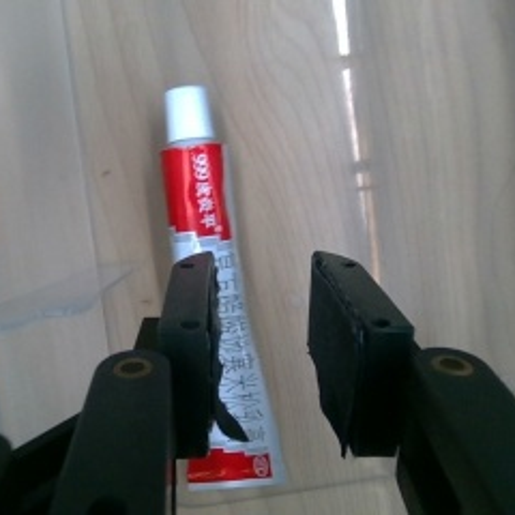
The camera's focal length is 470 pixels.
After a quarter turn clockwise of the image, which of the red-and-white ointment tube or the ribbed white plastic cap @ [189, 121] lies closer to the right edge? The ribbed white plastic cap
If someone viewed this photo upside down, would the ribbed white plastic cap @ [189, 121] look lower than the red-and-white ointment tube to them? Yes
